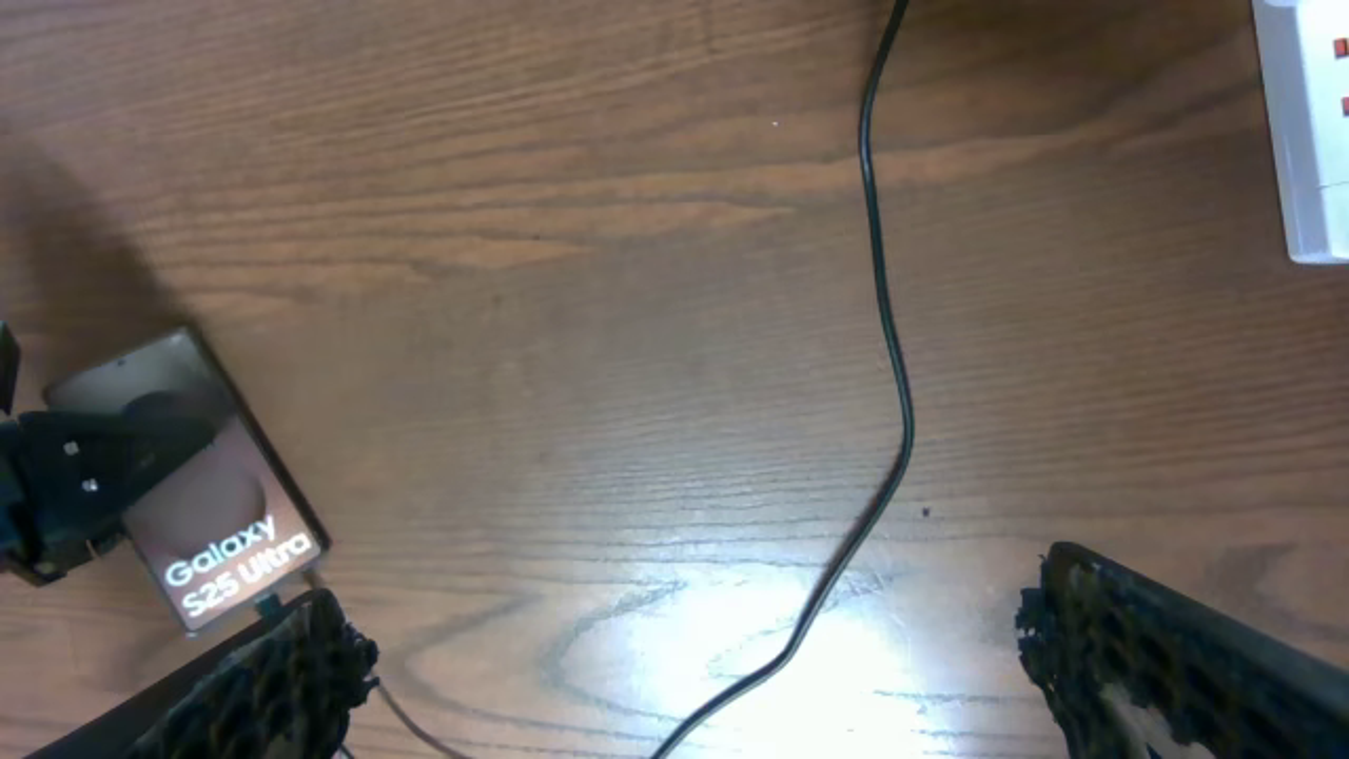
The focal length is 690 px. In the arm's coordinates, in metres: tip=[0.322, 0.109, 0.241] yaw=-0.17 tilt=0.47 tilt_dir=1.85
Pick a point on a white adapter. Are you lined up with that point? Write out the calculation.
White adapter: pixel (1299, 106)
Where the gripper would land: (780, 442)
Error right in the picture ≈ 0.203 m
Error up in the picture ≈ 0.139 m
Picture right, in the arm's axes = (cos(yaw), sin(yaw)) = (cos(-0.17), sin(-0.17)) = (0.986, -0.169)
Picture up, in the arm's axes = (-sin(yaw), cos(yaw)) = (0.169, 0.986)
Move = error right × picture right + error up × picture up = 0.203 × (0.986, -0.169) + 0.139 × (0.169, 0.986) = (0.224, 0.103) m
Goal = tip + move = (0.322, 0.109) + (0.224, 0.103) = (0.546, 0.212) m
Distance to move = √(0.224² + 0.103²) = 0.247 m
Lined up (within 0.02 m)? 0.247 ≥ 0.02, so no
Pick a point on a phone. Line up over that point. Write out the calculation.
Phone: pixel (226, 534)
Where the gripper would land: (780, 442)
Error right in the picture ≈ -0.304 m
Error up in the picture ≈ -0.057 m
Picture right, in the arm's axes = (cos(yaw), sin(yaw)) = (cos(-0.17), sin(-0.17)) = (0.986, -0.169)
Picture up, in the arm's axes = (-sin(yaw), cos(yaw)) = (0.169, 0.986)
Move = error right × picture right + error up × picture up = -0.304 × (0.986, -0.169) + (-0.057) × (0.169, 0.986) = (-0.309, -0.005) m
Goal = tip + move = (0.322, 0.109) + (-0.309, -0.005) = (0.013, 0.104) m
Distance to move = √((-0.309)² + (-0.005)²) = 0.309 m
Lined up before the move (within 0.02 m)? 0.309 ≥ 0.02, so no
